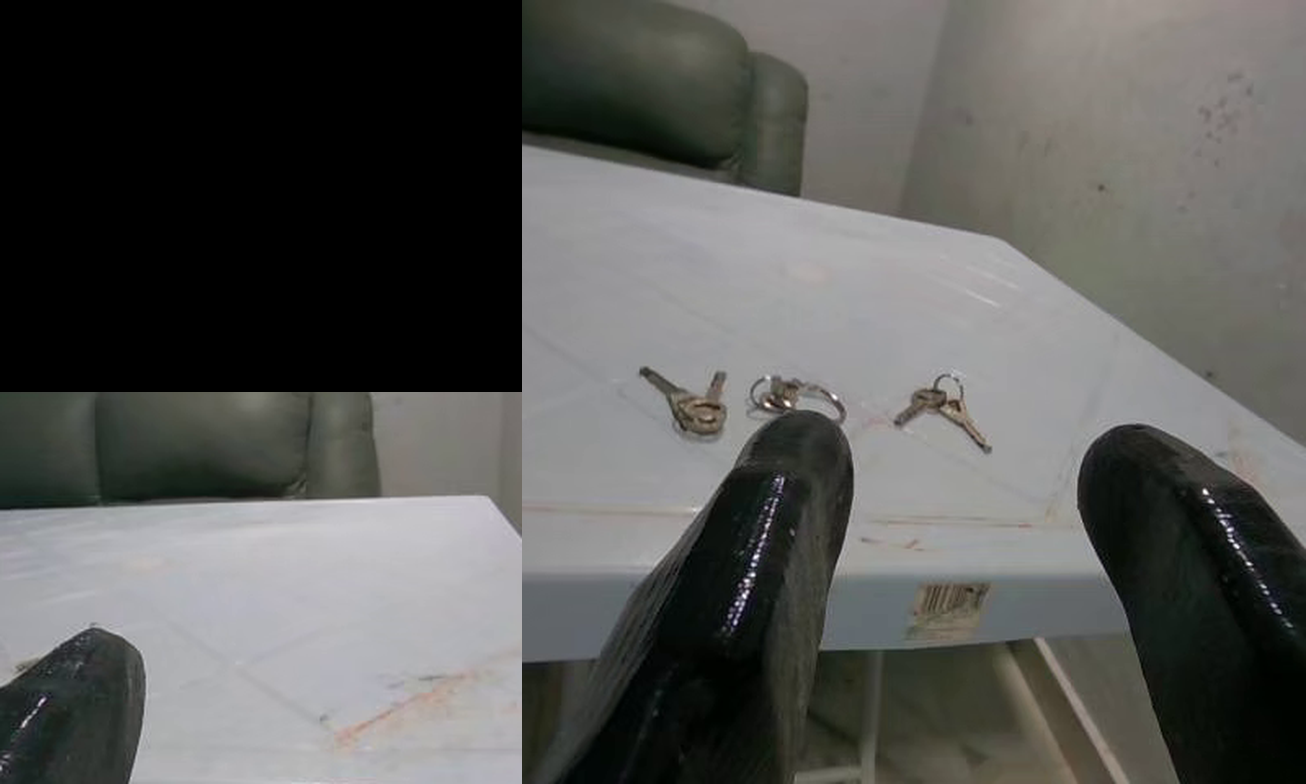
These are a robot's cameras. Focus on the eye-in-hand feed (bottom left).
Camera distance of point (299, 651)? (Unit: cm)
44.2 cm
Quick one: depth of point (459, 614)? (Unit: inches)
19.6 in
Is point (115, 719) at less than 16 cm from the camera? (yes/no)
Yes
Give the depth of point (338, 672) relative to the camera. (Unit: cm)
40.7 cm
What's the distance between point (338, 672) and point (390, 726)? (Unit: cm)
7.4 cm
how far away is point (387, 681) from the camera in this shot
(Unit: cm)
39.0 cm
